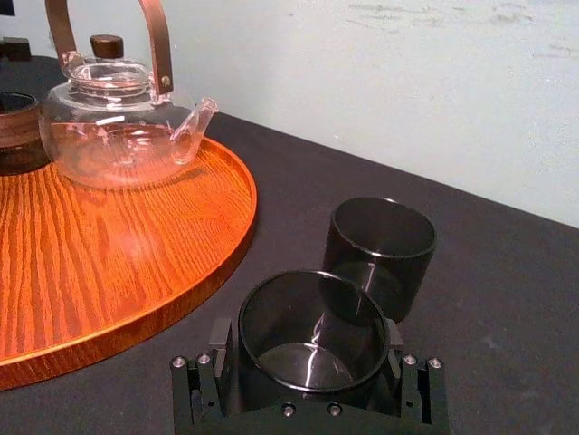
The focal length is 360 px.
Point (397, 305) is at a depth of 0.218m.
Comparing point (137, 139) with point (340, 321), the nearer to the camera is point (340, 321).
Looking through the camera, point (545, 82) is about 0.323m away.
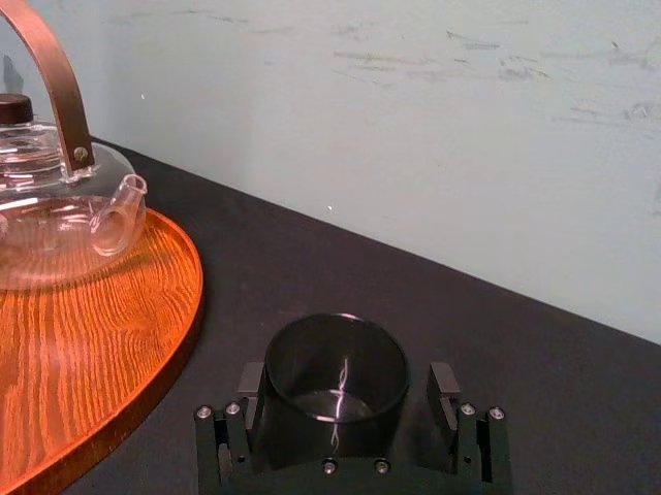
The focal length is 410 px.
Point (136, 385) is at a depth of 0.225m.
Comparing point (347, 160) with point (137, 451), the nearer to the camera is point (137, 451).
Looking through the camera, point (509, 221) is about 0.337m away.
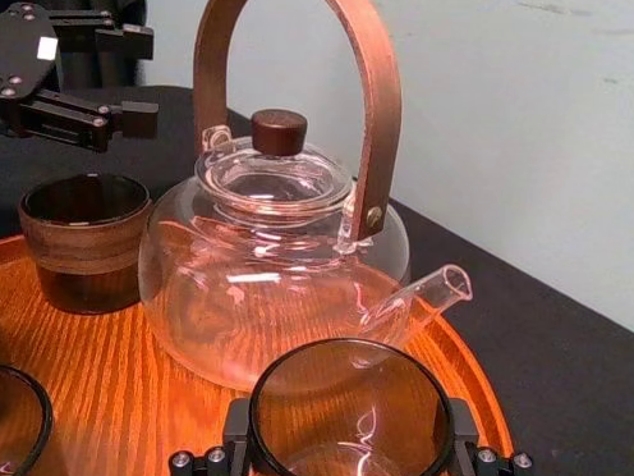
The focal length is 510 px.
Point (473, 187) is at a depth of 0.412m.
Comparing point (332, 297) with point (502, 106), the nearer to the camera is point (332, 297).
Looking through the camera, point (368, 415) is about 0.194m away.
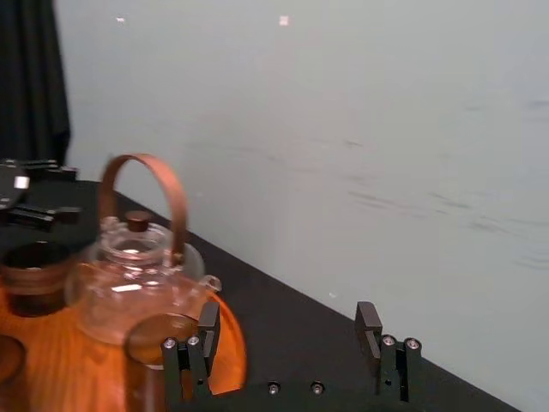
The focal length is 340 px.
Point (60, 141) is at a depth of 0.952m.
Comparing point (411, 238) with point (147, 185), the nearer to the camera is point (411, 238).
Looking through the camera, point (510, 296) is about 0.336m away.
